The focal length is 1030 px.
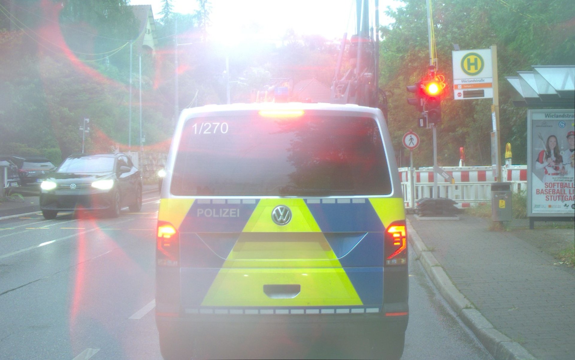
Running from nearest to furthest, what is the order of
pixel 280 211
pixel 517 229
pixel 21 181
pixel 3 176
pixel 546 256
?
1. pixel 280 211
2. pixel 546 256
3. pixel 517 229
4. pixel 3 176
5. pixel 21 181

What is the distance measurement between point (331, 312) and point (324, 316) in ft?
0.18

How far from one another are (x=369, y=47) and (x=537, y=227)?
38060 mm

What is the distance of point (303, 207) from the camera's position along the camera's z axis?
6.97m

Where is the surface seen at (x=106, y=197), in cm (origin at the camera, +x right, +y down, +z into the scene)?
(-438, 51, 2505)

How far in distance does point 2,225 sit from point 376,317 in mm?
16880

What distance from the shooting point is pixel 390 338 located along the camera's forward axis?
6.97 metres

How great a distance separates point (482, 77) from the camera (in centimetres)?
1908

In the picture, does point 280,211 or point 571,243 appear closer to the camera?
point 280,211

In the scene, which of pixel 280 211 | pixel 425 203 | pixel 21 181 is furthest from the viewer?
pixel 21 181

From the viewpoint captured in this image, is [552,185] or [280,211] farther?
[552,185]

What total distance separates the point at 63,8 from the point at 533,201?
31952 mm

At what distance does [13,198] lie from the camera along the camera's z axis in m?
32.2

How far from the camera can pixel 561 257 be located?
14298 mm

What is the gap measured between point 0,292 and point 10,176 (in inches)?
823

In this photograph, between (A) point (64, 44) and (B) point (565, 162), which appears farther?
(A) point (64, 44)

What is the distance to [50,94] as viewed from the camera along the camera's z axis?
1198 inches

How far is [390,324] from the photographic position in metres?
7.00

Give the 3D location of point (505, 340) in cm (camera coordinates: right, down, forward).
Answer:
(178, 132, 829)

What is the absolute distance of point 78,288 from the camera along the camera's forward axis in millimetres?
12396

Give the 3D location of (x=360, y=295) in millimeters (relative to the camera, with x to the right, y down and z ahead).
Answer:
(512, 804, 7006)

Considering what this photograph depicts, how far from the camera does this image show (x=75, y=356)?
8.08 meters

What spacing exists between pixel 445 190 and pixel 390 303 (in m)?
15.9
